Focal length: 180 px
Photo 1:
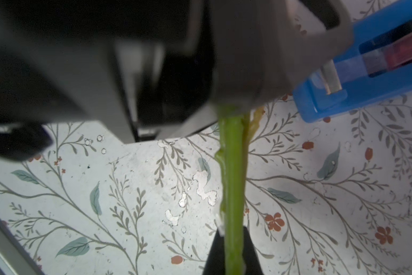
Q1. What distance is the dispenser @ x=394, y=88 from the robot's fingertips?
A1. 130 millimetres

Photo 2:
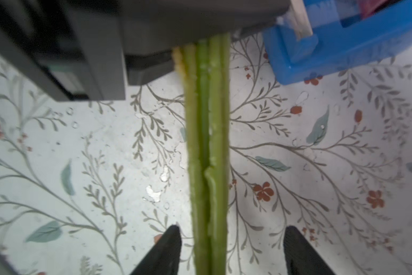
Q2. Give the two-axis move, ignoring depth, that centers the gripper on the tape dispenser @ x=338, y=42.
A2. Right: 65 millimetres, up: 86 millimetres

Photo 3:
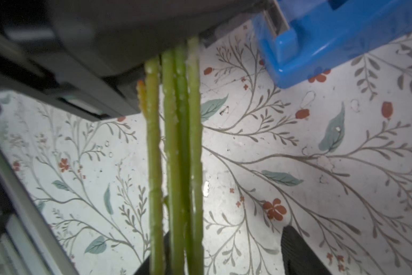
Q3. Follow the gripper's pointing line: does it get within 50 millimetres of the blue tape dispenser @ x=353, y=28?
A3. Nope

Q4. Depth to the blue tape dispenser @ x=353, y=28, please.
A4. 90 millimetres

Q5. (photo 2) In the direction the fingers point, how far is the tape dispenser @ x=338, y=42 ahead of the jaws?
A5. 61 millimetres

